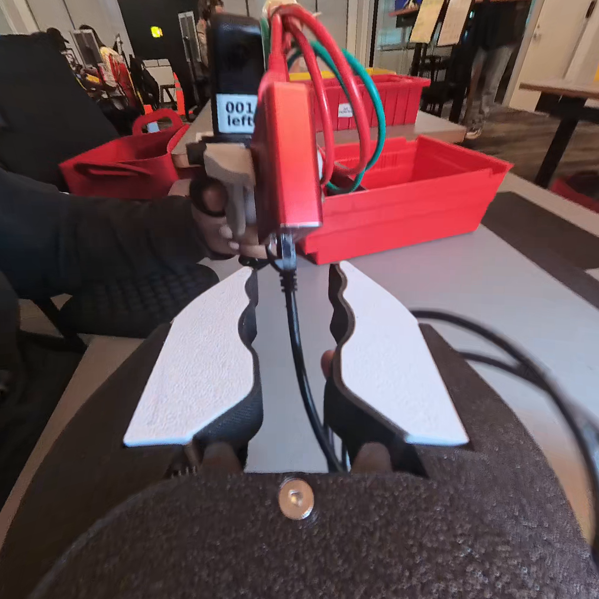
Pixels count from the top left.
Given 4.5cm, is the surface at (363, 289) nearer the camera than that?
nope

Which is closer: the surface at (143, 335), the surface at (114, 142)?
the surface at (143, 335)

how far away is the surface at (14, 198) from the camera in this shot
about 30.8cm

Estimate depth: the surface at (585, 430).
about 23.6cm

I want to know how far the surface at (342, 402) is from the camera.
about 7.2cm

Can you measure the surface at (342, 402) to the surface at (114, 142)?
about 122.8cm

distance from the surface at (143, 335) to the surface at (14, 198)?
about 19.6cm

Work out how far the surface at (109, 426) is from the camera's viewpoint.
about 6.5cm

